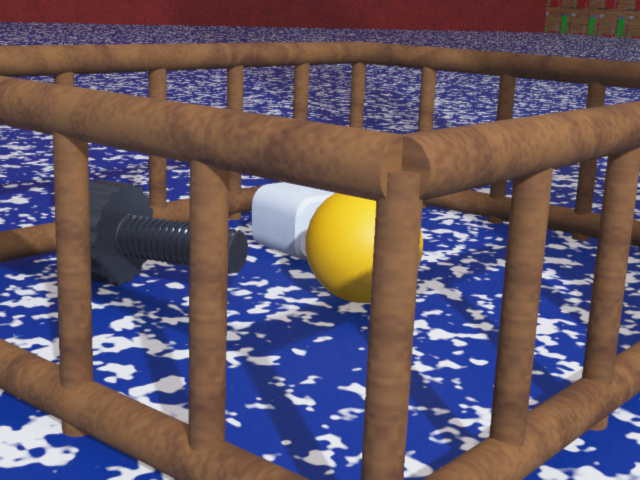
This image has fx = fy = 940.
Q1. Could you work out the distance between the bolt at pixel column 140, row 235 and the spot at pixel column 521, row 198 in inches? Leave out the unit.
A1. 7.1

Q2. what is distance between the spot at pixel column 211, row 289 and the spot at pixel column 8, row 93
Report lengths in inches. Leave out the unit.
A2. 2.9

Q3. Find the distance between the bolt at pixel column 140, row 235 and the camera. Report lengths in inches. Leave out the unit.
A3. 13.3

